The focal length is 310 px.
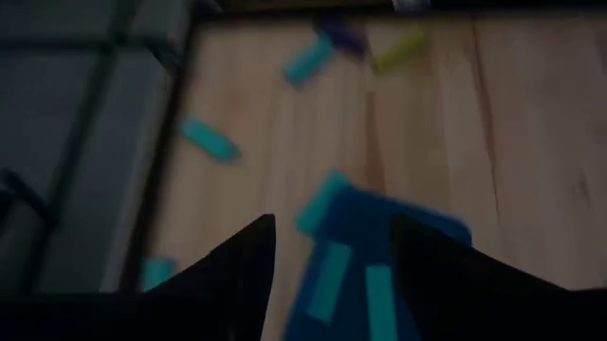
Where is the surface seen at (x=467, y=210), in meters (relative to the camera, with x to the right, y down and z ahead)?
(0.174, 0.040, 0.329)

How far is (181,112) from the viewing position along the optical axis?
0.418 m

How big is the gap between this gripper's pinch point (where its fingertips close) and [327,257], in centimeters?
21.3

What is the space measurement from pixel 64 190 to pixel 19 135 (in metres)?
0.466

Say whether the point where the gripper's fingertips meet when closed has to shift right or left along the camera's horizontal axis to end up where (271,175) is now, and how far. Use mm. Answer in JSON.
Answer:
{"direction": "left", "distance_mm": 51}

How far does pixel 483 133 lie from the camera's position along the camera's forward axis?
35.5 cm

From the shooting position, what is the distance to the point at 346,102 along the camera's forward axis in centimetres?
39.2

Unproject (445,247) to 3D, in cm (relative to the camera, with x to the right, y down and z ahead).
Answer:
(3.5, 1.9, 7.6)

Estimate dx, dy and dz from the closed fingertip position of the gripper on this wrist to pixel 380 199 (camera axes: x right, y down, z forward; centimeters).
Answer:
(6.1, 0.6, 18.2)

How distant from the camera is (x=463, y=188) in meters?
0.337

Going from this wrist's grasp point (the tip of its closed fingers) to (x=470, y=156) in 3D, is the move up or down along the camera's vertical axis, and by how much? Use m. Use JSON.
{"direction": "up", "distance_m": 0.038}

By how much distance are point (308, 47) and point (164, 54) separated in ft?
0.680

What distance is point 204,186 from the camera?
379 millimetres

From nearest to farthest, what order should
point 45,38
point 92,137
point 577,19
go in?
point 577,19 → point 92,137 → point 45,38

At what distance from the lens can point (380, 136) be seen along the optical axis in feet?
1.216

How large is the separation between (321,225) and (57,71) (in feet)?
6.596

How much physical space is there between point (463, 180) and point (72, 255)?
152.6cm

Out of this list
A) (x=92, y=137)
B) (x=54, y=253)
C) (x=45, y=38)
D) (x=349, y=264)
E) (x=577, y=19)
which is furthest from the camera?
(x=45, y=38)

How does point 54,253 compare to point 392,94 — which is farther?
point 54,253

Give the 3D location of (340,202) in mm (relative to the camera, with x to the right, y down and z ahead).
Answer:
(35, 28, 301)

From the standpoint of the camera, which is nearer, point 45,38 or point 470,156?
point 470,156

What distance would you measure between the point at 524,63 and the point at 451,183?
187mm

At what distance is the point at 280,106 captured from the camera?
0.403 meters

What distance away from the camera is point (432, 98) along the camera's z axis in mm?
378

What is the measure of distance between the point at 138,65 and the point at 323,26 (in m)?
1.511

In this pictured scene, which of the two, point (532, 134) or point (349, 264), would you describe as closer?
point (349, 264)

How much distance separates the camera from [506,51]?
38.6 centimetres
